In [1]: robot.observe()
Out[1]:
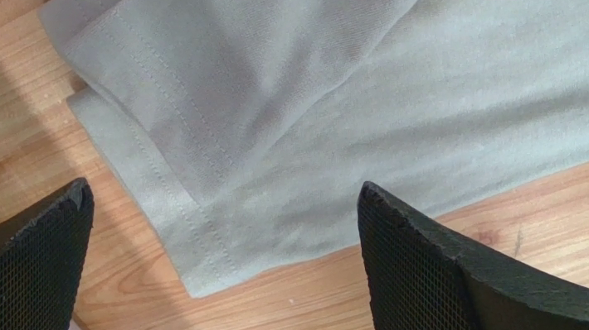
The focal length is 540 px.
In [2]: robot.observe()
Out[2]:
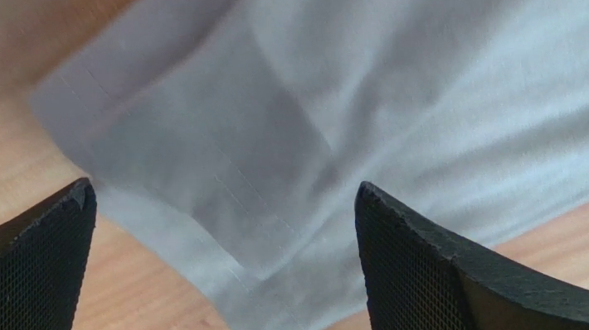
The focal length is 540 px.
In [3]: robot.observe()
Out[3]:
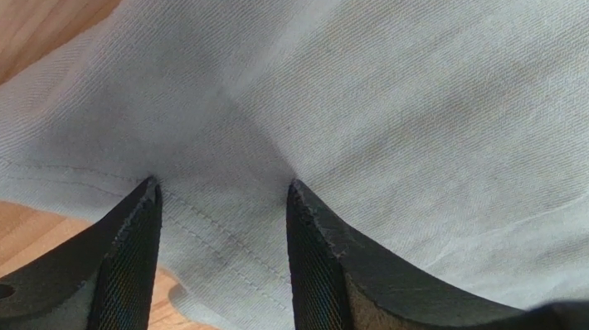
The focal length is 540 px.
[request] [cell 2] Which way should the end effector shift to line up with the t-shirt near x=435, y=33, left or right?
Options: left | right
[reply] right
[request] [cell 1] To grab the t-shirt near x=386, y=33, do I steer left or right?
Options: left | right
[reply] right
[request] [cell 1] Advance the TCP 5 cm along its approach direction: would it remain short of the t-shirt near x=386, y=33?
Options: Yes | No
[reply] Yes
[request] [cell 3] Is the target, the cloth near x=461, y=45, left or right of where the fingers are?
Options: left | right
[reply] right
